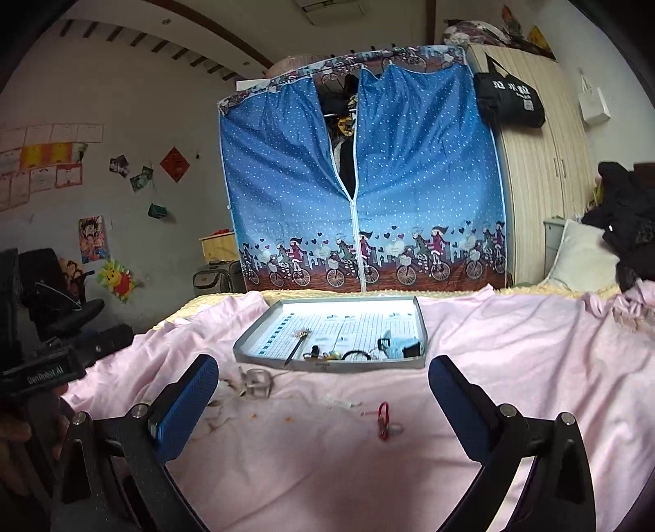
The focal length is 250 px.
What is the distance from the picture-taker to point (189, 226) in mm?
2430

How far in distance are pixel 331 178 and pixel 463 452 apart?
1224 mm

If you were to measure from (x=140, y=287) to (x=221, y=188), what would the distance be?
5.266ft

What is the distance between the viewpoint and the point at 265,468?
0.20 metres

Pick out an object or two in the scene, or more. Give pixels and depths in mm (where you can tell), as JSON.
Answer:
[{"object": "pale blue clip", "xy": [396, 347]}, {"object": "red clip", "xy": [383, 413], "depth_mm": 287}, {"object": "shallow grey tray", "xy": [418, 324]}, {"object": "blue wardrobe", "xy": [409, 184], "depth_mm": 1063}, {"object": "long hairpin", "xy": [297, 347], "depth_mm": 451}]

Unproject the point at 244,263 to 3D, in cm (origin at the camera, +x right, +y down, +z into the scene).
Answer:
(-49.4, -13.4, 151.5)

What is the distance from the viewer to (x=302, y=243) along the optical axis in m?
1.32

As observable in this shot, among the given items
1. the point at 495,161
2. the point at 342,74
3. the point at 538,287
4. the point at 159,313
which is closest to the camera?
the point at 538,287

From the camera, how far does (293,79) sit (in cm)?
108.5

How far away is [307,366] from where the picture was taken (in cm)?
39.8

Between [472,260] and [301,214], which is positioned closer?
[472,260]

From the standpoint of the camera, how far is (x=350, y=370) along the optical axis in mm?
378

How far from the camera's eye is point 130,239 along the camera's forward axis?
1.74 m

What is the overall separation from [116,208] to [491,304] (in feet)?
8.41

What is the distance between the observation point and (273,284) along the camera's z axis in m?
1.47

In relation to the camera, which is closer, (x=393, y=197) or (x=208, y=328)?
(x=208, y=328)

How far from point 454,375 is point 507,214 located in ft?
4.36

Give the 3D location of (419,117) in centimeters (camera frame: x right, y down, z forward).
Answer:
(45.9, -80.0, 94.2)
